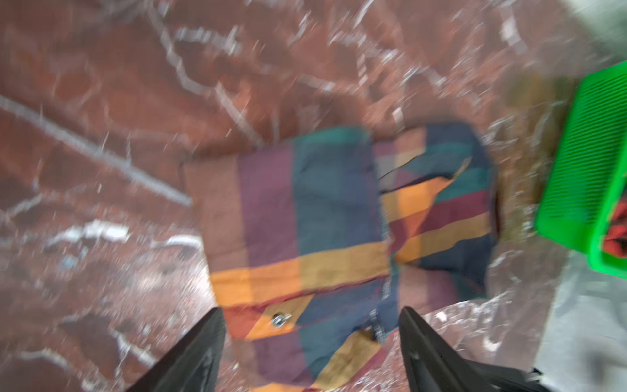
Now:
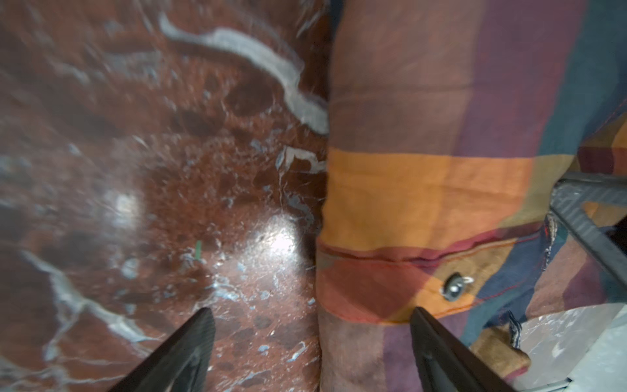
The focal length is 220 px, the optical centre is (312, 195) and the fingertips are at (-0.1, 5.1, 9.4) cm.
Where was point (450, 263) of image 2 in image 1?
[272, 308]
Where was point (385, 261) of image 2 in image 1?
[237, 309]
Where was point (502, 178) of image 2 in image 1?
[281, 270]
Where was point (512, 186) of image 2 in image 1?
[289, 271]
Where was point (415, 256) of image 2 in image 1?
[251, 306]
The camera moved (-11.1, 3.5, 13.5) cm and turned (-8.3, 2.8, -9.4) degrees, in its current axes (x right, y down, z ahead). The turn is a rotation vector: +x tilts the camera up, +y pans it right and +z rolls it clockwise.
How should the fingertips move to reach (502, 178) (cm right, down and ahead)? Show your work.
Same point in image 1: (281, 270)
Lens distortion: small
Without the rotation = (281, 270) rotated by (8.3, -2.8, 9.4) degrees = (262, 230)
Parallax in x = 262 − 502 = -240 px
Pixels from centre = 262 − 312 = -50 px
Depth = (focal length × move right − pixels from centre × move ahead) ÷ parallax = (220 × (-11.1) − (-50) × 13.5) ÷ (-240) = (-2442 − (-675)) ÷ (-240) = -1767 ÷ (-240) = 7.4 cm
Right of the camera = (x − centre x) × depth ÷ focal length = (502 − 312) × 7.4 ÷ 220 = 6.4 cm
Down from the camera = (y − centre y) × depth ÷ focal length = (178 − 195) × 7.4 ÷ 220 = -0.6 cm
From the fingertips = (right, down, depth) − fingertips = (6.4, -0.6, 7.4) − (-0.1, 5.1, 9.4) = (6.5, -5.7, -2.0) cm
Between the fingers? no
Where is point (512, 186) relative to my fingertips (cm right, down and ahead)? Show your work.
Same point in image 1: (289, 271)
Lens distortion: small
Without the rotation = (289, 271) rotated by (8.3, -2.8, 9.4) degrees = (270, 232)
Parallax in x = 270 − 512 = -242 px
Pixels from centre = 270 − 312 = -42 px
Depth = (focal length × move right − pixels from centre × move ahead) ÷ parallax = (220 × (-11.1) − (-42) × 13.5) ÷ (-242) = (-2442 − (-567)) ÷ (-242) = -1875 ÷ (-242) = 7.7 cm
Right of the camera = (x − centre x) × depth ÷ focal length = (512 − 312) × 7.7 ÷ 220 = 7.0 cm
Down from the camera = (y − centre y) × depth ÷ focal length = (186 − 195) × 7.7 ÷ 220 = -0.3 cm
From the fingertips = (right, down, depth) − fingertips = (7.0, -0.3, 7.7) − (-0.1, 5.1, 9.4) = (7.1, -5.4, -1.7) cm
Between the fingers? no
